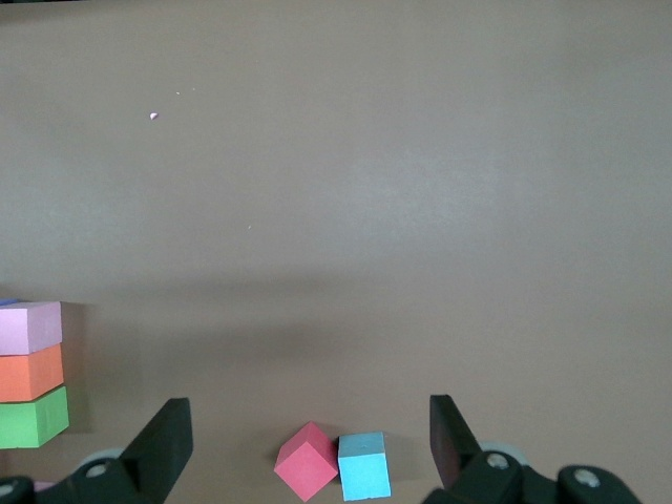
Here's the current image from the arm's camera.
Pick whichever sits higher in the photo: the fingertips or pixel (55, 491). the fingertips
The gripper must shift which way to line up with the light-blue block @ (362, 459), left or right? right
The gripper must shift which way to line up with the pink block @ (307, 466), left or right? left
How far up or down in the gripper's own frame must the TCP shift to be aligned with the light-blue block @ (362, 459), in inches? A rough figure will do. down: 10 inches
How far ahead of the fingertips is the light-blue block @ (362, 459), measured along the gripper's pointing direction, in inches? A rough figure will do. 13 inches
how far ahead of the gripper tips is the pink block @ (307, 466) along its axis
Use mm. 328 millimetres
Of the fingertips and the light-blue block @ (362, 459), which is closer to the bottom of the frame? the light-blue block @ (362, 459)
